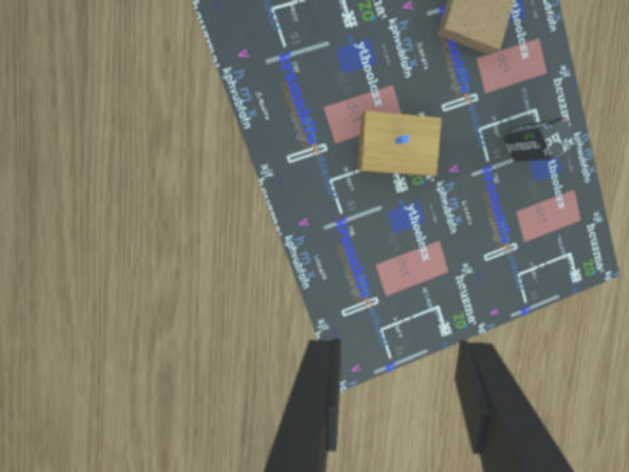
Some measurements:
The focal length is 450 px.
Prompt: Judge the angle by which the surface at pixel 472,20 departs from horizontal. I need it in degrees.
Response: about 0 degrees

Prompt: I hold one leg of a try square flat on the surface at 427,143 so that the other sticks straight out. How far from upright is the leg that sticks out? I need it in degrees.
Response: about 0 degrees

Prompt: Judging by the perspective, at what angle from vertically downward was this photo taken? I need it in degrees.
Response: about 10 degrees

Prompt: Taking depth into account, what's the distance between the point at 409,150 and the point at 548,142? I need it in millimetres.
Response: about 135 millimeters

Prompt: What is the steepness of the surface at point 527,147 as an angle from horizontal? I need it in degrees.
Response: about 90 degrees

